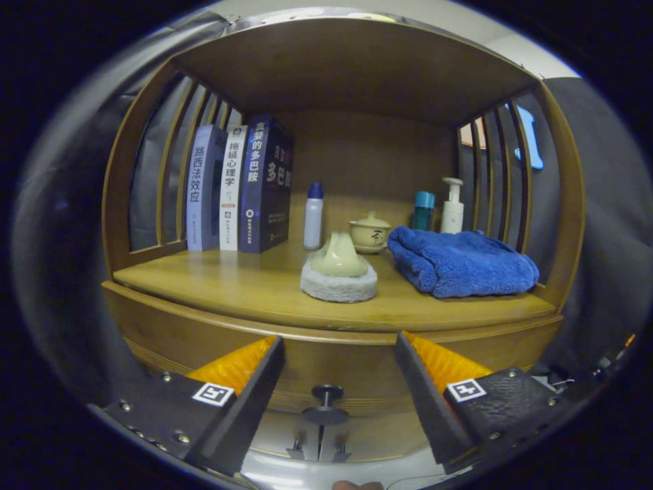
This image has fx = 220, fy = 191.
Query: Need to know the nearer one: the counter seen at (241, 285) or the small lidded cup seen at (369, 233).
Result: The counter.
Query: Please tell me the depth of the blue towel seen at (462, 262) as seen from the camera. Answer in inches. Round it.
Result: 7 in.
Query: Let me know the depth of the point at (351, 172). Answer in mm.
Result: 471 mm.
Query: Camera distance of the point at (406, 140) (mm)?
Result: 447 mm.
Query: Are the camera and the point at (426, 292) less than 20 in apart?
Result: Yes.
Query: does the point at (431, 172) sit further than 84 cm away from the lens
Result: No.
